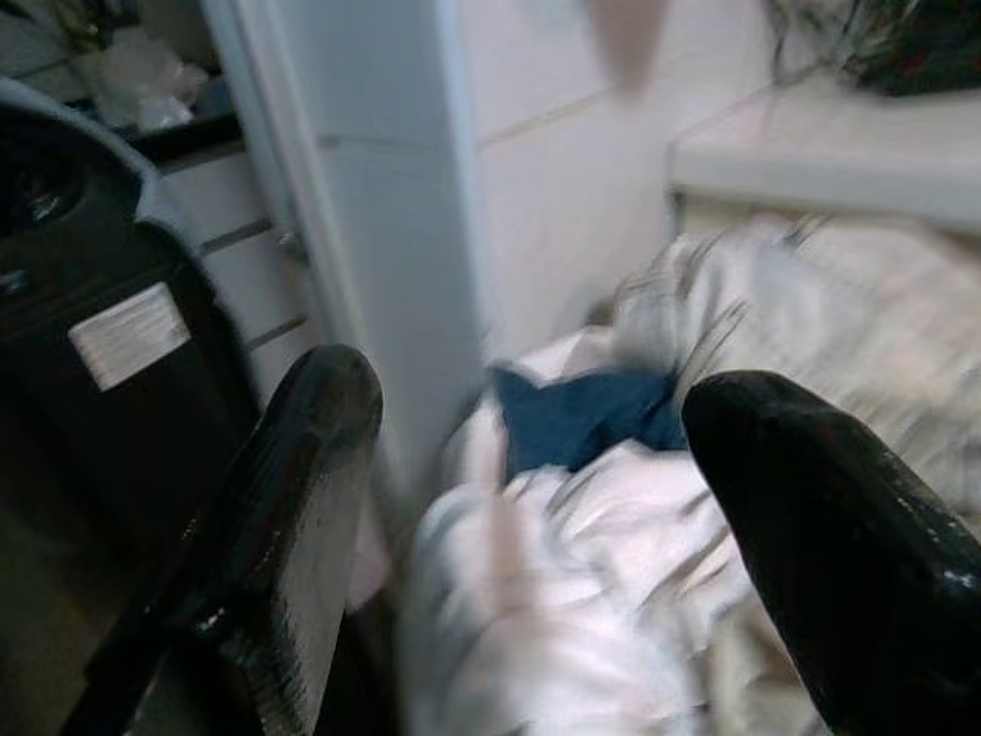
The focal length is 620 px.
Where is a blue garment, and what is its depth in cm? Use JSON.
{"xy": [563, 422], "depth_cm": 31.8}
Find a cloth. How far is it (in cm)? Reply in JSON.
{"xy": [856, 307], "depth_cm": 31.2}
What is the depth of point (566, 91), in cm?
33.6
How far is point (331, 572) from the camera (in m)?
0.072
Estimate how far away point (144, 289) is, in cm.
39.3
